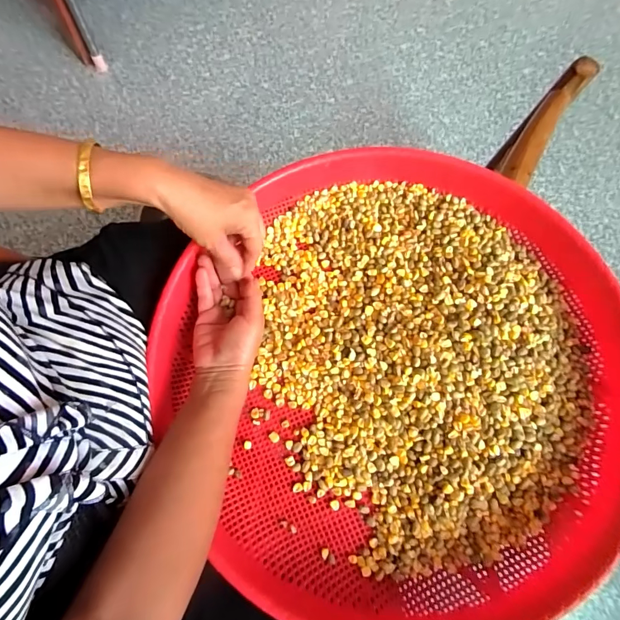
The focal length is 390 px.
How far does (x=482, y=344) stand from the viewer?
410 millimetres

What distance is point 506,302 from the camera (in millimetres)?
424

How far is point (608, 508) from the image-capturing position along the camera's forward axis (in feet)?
1.23

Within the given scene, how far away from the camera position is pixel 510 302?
42.5 cm

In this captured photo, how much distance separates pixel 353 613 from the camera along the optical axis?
1.149 ft

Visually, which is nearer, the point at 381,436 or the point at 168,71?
the point at 381,436

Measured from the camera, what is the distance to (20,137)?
301 mm

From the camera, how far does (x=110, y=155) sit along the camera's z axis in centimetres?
31.6

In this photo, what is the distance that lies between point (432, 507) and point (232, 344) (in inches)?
9.82

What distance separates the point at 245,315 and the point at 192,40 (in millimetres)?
908

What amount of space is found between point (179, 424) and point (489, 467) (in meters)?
0.30

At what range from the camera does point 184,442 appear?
32.4 centimetres

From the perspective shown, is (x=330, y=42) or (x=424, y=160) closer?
(x=424, y=160)

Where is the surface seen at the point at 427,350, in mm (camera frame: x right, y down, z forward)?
(115, 41, 409)

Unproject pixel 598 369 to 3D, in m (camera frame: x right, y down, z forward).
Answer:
(0.289, 0.061, 0.428)

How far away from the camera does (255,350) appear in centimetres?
38.9

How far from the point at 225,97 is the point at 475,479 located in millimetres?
934

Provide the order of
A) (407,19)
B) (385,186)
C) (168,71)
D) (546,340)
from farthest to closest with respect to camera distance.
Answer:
(407,19) > (168,71) > (385,186) > (546,340)

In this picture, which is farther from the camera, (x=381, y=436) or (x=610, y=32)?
(x=610, y=32)

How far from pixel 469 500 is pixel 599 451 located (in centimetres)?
13.4

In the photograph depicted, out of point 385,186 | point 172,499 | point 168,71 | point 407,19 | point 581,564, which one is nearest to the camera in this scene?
point 172,499

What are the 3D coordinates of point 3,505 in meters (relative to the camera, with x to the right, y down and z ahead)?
(-0.153, 0.098, 0.183)

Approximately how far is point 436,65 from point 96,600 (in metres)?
1.19
